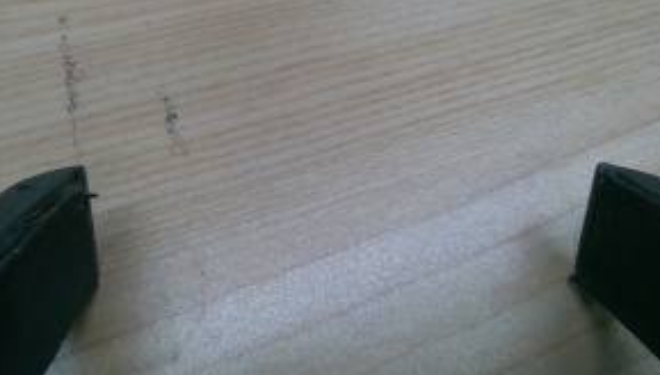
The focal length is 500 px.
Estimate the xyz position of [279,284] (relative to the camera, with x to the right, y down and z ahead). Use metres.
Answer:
(-0.010, 0.019, 0.097)

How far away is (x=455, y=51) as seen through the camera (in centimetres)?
12.1

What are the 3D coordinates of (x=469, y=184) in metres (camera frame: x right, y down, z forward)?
(0.029, -0.001, 0.107)

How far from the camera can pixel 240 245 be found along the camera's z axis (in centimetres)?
9.9

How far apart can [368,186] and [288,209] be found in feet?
0.057

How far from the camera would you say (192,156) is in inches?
4.15

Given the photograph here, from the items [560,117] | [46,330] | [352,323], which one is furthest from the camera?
[560,117]

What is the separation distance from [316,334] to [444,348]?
0.023 meters

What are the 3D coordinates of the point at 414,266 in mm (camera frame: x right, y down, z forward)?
(16, 15, 100)

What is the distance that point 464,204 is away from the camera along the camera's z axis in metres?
0.106

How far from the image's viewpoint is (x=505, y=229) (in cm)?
10.4

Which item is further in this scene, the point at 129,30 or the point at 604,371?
the point at 129,30

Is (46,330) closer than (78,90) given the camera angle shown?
Yes

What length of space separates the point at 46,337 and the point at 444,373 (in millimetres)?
66

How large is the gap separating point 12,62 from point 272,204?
0.242 ft

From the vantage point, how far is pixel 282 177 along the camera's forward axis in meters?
0.105

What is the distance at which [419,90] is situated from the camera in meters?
0.116

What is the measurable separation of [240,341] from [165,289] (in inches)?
0.70

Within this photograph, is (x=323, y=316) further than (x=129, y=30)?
No

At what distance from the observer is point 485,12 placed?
0.414 feet

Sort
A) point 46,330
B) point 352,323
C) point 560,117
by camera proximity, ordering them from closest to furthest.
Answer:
point 46,330, point 352,323, point 560,117

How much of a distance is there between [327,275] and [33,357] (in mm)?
52

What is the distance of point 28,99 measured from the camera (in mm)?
108
